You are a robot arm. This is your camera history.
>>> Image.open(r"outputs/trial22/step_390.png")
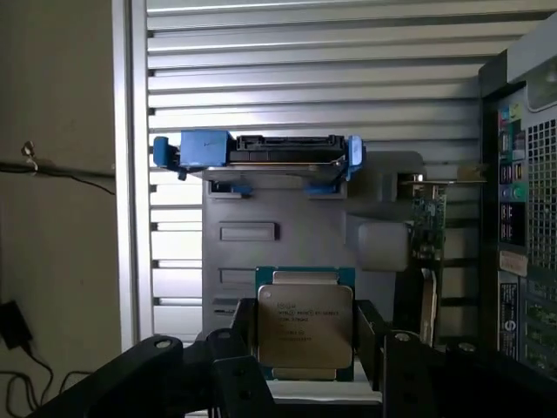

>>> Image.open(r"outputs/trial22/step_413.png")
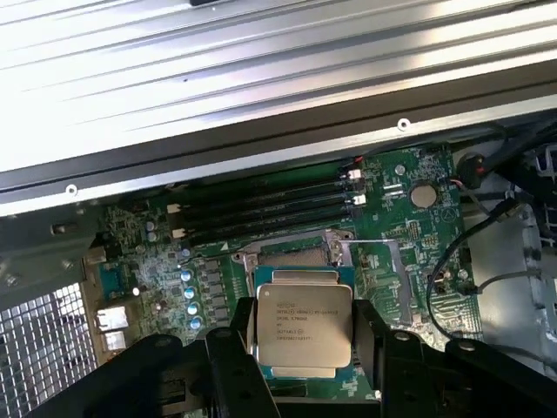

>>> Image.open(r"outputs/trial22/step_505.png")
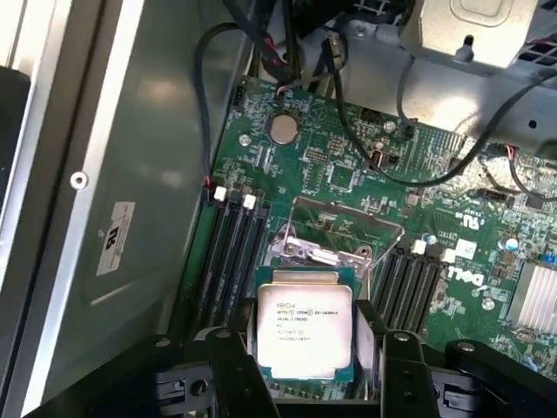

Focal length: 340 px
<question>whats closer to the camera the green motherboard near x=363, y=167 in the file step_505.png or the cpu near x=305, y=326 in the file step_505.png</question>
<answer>the cpu</answer>
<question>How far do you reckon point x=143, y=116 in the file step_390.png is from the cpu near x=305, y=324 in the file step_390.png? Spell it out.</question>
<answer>thirty centimetres</answer>
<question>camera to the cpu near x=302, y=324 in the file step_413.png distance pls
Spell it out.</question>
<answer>fourteen centimetres</answer>
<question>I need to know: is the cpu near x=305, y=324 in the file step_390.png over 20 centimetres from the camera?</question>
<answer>no</answer>
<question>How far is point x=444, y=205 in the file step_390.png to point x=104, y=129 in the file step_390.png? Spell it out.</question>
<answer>one hundred twenty-two centimetres</answer>
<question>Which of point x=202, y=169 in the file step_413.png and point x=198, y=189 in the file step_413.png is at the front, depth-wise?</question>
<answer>point x=202, y=169 in the file step_413.png</answer>
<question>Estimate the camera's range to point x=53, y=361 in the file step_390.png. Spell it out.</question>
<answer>one hundred twenty-five centimetres</answer>
